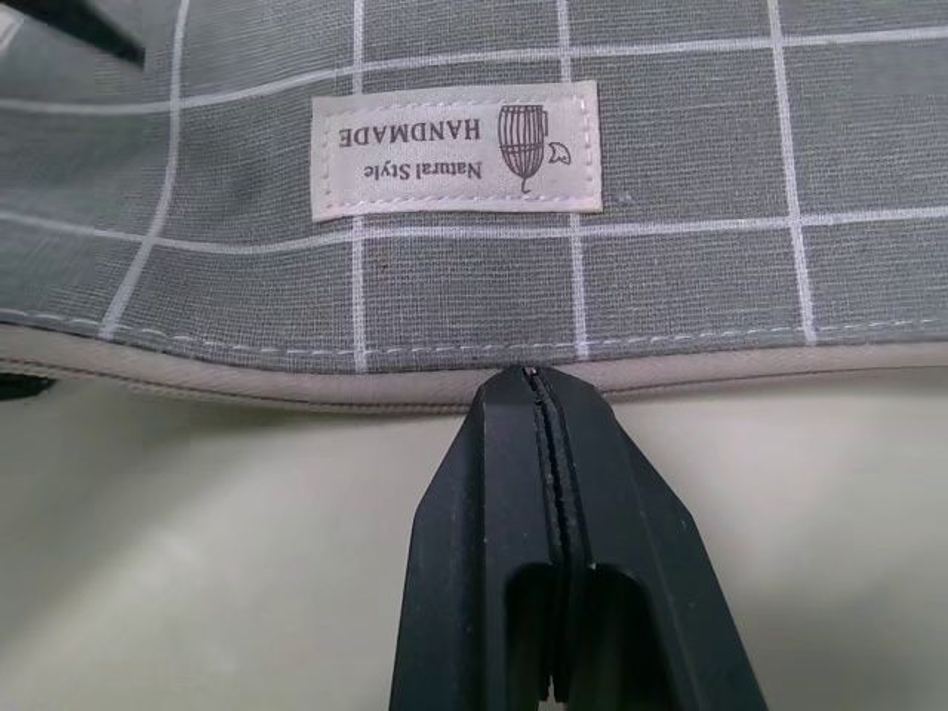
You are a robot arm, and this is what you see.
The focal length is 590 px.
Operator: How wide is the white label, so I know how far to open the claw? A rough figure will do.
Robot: 2 cm
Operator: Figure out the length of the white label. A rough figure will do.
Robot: 5 cm
